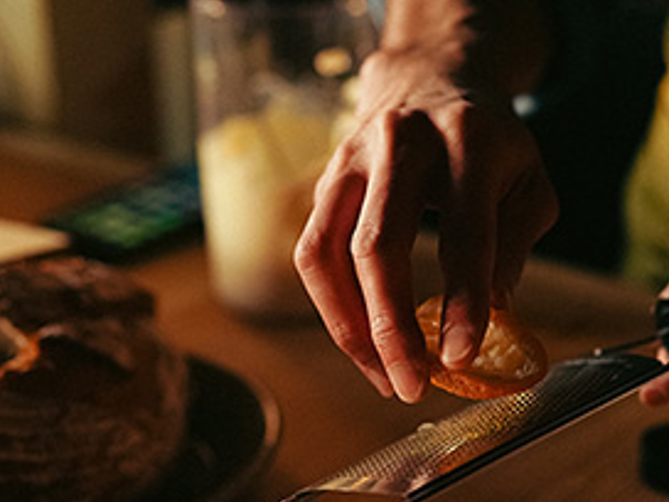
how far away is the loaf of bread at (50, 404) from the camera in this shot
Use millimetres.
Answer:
971
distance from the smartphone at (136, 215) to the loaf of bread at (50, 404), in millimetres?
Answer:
468
